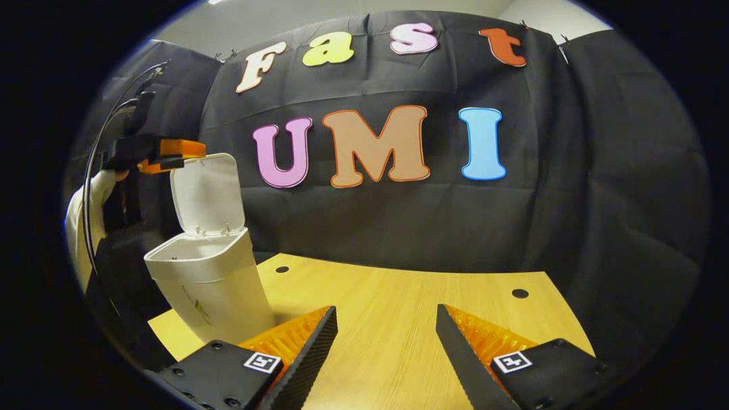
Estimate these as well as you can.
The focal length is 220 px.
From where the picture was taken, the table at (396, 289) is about 630 millimeters away.
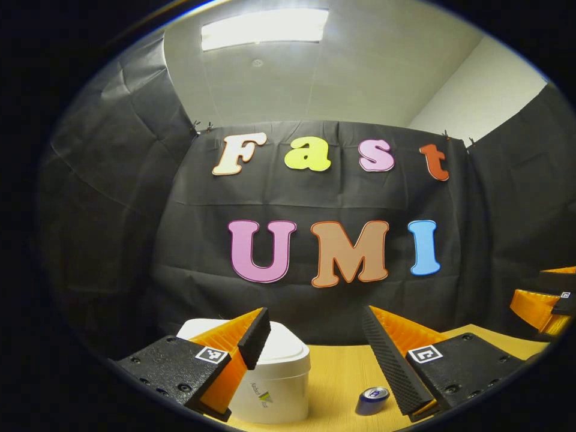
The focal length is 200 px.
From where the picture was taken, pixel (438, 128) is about 1213 millimeters away.
